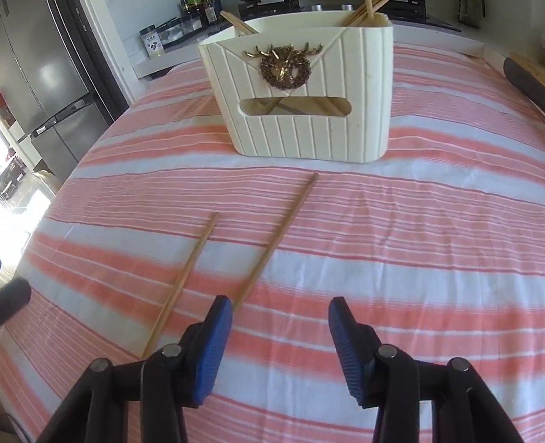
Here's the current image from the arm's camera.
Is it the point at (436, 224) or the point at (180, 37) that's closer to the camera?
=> point at (436, 224)
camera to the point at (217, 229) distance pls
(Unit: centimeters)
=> 20.7
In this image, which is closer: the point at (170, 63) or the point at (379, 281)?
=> point at (379, 281)
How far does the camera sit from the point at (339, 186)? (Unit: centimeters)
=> 20.8
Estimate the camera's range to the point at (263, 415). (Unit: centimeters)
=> 11.6
